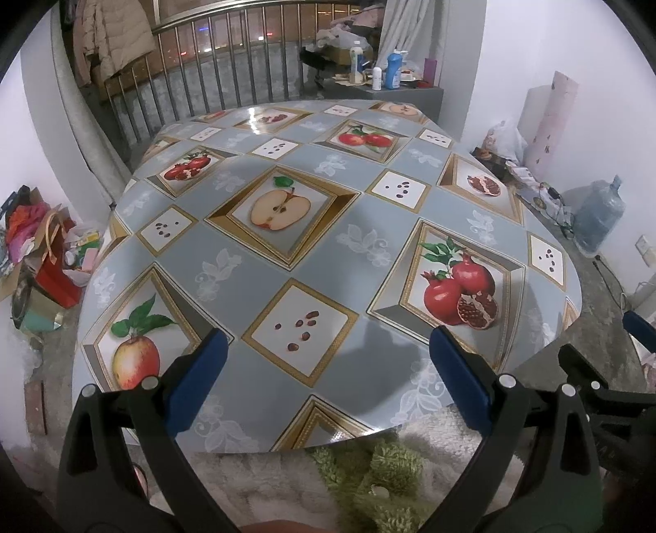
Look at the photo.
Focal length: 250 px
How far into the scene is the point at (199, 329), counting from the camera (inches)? Approx. 7.3 inches.
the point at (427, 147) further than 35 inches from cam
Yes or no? No.
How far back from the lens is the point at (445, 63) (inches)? Approx. 39.8 inches.
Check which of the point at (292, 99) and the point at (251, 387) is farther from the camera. The point at (292, 99).
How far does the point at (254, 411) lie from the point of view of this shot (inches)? Approx. 5.9 inches.
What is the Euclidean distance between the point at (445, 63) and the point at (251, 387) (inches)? Approx. 65.8 inches.
